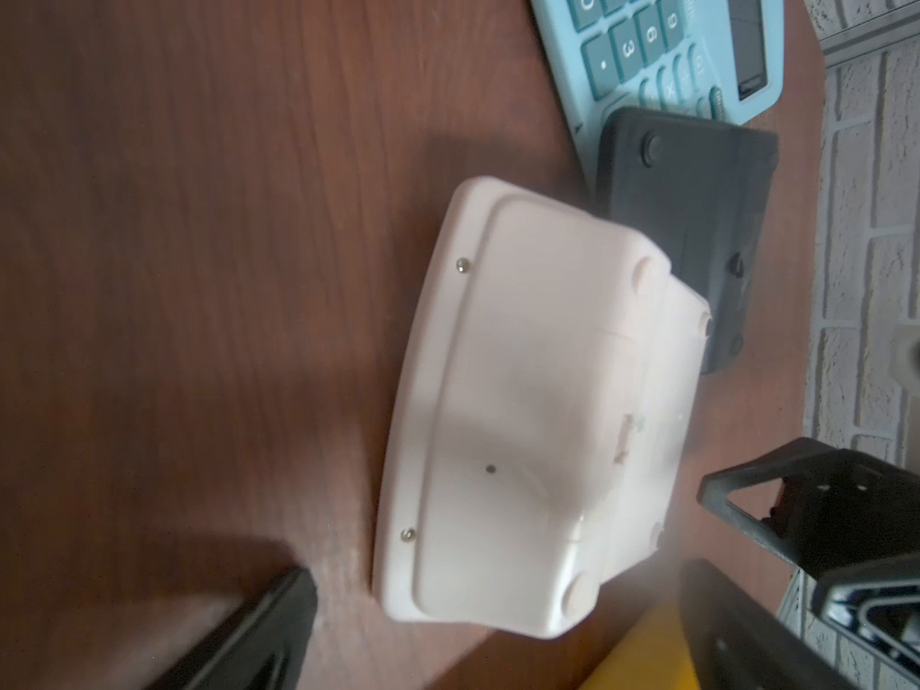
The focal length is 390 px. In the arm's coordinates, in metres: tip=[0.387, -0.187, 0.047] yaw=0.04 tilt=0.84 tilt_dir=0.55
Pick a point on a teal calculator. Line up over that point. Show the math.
Teal calculator: at (662, 53)
Where the gripper would land: (454, 544)
Gap right in the image ~ 0.107 m
Gap up in the image ~ 0.163 m
Image right, in the arm's axes = (cos(yaw), sin(yaw)) = (cos(0.04), sin(0.04)) = (0.999, 0.040)
Image up, in the arm's axes = (-sin(yaw), cos(yaw)) = (-0.040, 0.999)
Move = gap right * image right + gap up * image up = 0.107 * (0.999, 0.040) + 0.163 * (-0.040, 0.999) = (0.100, 0.167) m
New position = tip + move = (0.387, -0.187) + (0.100, 0.167) = (0.487, -0.020) m
Length of the move = sqrt(0.100**2 + 0.167**2) = 0.195 m
Lined up before moving (within 0.02 m)? 0.195 >= 0.02, so no
